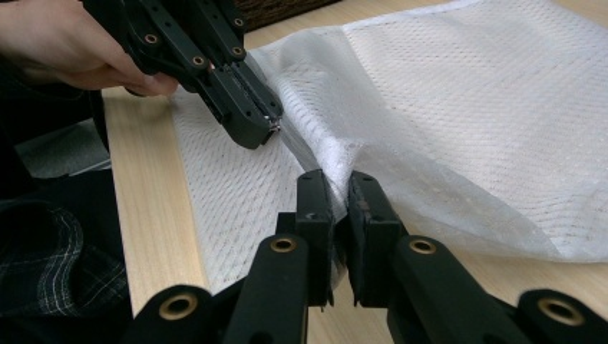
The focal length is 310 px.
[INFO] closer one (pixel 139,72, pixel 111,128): Pixel 139,72.
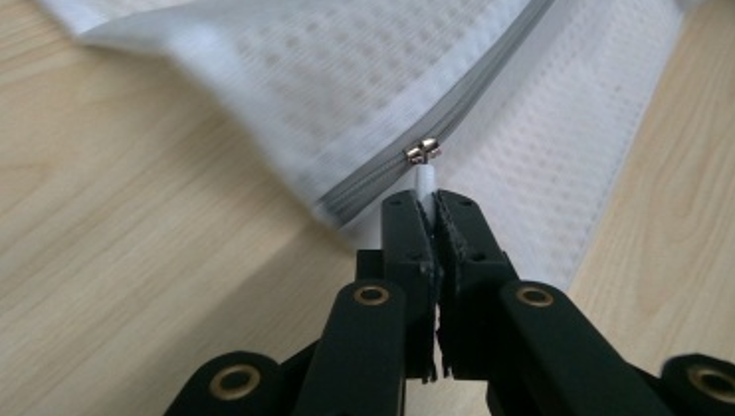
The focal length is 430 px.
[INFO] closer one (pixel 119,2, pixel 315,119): Pixel 315,119.
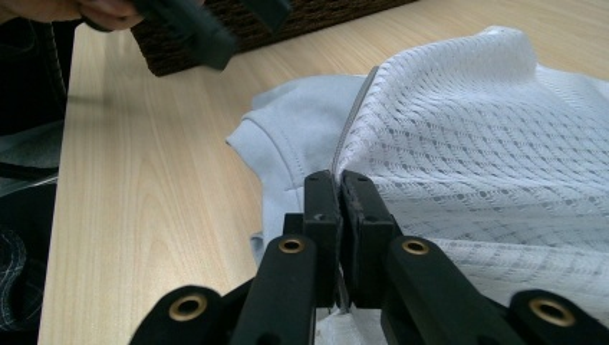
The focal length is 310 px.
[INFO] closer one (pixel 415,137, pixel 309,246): Pixel 309,246.
